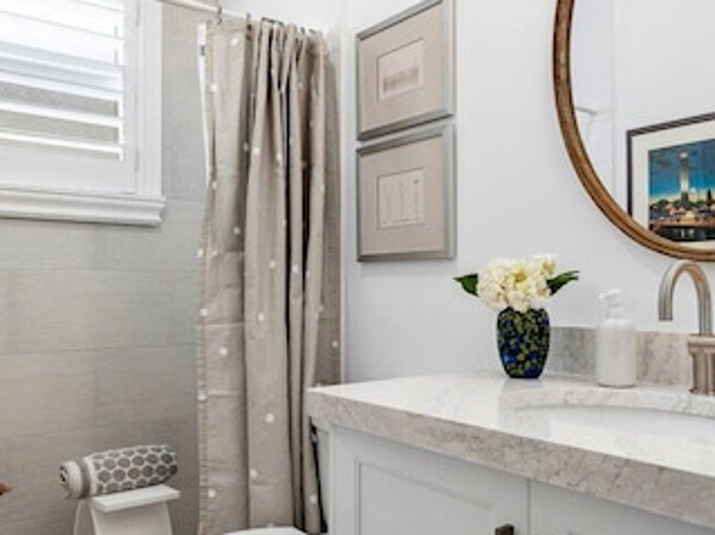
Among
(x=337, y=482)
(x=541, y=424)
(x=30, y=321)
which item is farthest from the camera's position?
(x=30, y=321)

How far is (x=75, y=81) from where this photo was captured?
7.86 feet

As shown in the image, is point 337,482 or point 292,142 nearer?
point 337,482

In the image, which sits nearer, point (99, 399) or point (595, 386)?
point (595, 386)

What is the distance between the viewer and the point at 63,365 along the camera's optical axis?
2333mm

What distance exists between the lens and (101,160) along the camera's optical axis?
7.99 ft

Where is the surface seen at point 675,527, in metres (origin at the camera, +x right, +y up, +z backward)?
(0.34, -0.28, -0.71)

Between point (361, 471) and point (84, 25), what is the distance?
6.57 feet

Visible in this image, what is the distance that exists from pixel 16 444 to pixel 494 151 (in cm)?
180

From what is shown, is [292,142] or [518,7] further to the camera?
[292,142]

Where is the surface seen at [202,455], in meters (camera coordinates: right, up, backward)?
(-0.43, -0.53, -1.86)

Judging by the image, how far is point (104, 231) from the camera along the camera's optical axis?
96.1 inches

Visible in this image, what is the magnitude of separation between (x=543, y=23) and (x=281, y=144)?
77 centimetres

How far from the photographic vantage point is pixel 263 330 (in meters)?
1.89

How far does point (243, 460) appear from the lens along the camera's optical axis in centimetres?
189

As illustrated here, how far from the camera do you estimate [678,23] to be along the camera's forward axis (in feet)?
4.35

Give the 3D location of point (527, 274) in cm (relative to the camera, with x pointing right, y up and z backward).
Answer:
(35, -2, -140)

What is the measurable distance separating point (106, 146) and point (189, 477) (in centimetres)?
126

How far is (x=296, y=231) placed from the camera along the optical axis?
1955mm

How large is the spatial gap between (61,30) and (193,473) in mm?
1660

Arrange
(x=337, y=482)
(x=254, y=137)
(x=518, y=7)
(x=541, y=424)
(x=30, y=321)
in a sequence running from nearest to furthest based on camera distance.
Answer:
(x=541, y=424) → (x=337, y=482) → (x=518, y=7) → (x=254, y=137) → (x=30, y=321)

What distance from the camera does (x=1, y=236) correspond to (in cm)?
225

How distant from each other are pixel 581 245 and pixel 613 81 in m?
0.34
